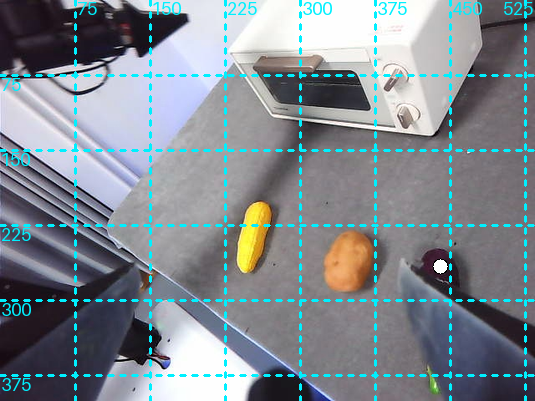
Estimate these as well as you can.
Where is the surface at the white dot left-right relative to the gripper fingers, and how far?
0.204 meters right
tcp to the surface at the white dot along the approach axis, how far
0.287 meters
